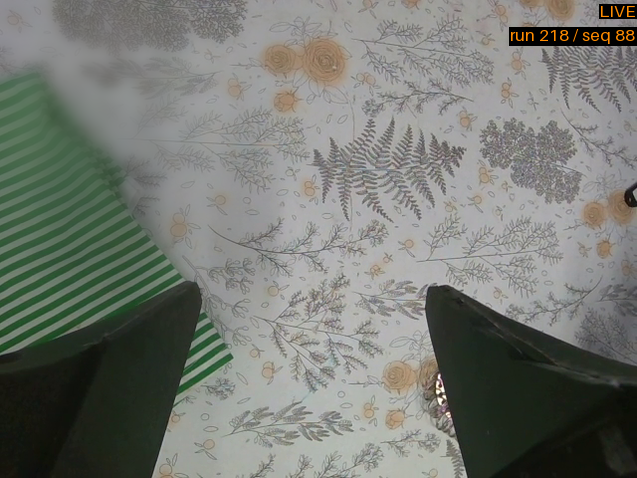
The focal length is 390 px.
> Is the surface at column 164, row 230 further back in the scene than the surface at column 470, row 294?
nope
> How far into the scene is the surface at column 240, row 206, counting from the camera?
roughly 0.332 m
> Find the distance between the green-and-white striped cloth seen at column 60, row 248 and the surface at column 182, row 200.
roughly 0.096 m
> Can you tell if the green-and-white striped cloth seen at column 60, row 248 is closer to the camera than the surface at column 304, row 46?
yep
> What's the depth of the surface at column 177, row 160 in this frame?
roughly 0.322 m
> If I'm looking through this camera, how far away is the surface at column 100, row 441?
roughly 0.084 m
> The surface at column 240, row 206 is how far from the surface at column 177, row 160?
roughly 0.064 m
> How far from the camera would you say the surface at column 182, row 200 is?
roughly 0.322 m
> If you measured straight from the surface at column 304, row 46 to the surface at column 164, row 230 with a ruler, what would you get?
roughly 0.208 m
